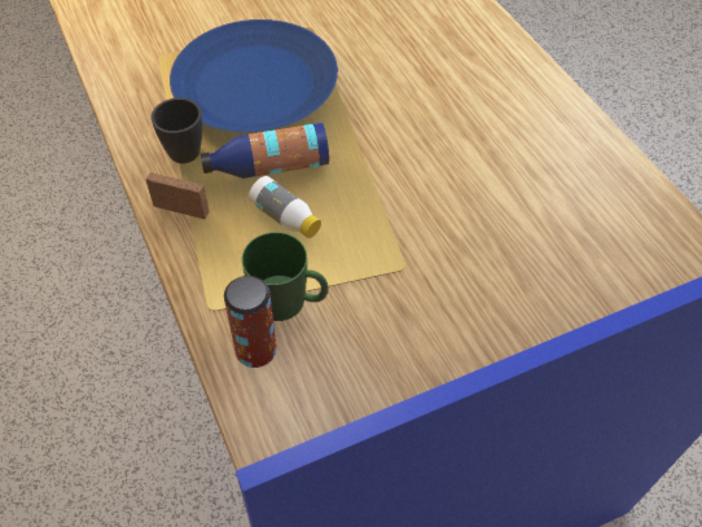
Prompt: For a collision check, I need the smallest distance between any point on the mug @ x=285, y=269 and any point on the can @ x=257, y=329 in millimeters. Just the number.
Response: 14

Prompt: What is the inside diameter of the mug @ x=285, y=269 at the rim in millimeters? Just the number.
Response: 79

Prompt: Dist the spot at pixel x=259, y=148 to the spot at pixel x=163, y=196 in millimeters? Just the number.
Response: 153

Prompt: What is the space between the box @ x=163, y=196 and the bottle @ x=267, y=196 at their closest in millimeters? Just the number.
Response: 59

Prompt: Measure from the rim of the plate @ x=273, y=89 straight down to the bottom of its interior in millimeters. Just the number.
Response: 24

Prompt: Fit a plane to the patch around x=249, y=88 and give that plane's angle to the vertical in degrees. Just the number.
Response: 90

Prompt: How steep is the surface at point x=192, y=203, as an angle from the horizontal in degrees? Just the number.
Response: 90

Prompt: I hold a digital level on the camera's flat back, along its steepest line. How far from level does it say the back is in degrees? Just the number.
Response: 36

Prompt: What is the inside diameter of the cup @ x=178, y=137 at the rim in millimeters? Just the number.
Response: 66

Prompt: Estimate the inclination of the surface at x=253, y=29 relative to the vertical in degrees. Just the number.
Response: 55

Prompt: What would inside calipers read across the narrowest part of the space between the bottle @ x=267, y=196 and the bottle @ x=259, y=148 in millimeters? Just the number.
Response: 17

